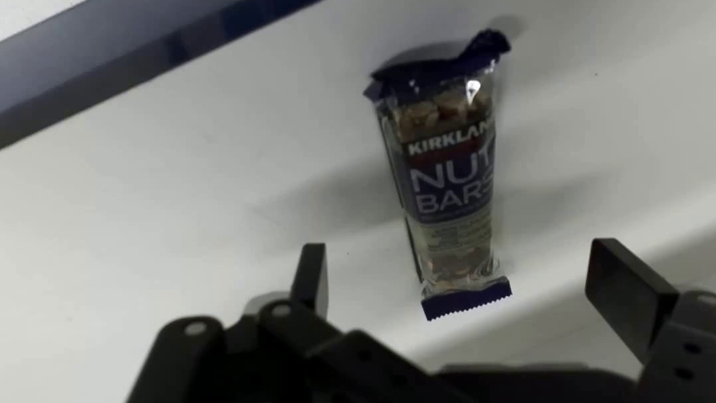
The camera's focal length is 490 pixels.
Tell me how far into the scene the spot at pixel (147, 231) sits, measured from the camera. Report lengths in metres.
About 0.169 metres

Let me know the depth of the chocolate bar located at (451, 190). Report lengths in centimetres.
About 17.2 centimetres

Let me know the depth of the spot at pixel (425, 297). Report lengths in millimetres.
About 253 millimetres

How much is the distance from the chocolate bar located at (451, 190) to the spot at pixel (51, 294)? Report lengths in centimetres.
About 15.0 centimetres

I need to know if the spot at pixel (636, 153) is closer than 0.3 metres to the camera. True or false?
True

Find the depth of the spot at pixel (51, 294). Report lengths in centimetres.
About 17.9 centimetres

